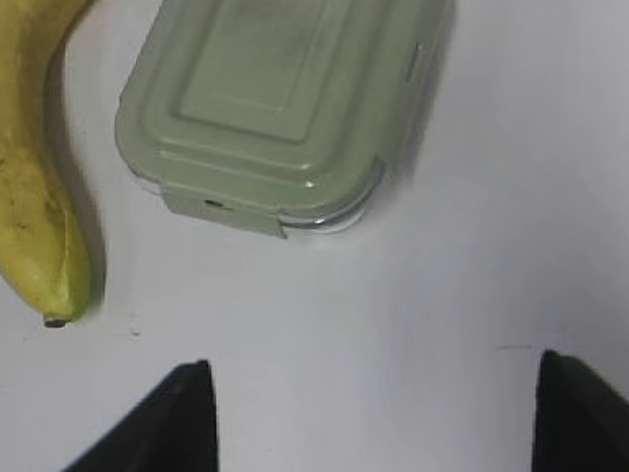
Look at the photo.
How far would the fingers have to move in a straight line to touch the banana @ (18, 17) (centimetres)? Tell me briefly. About 30.5 cm straight-line.
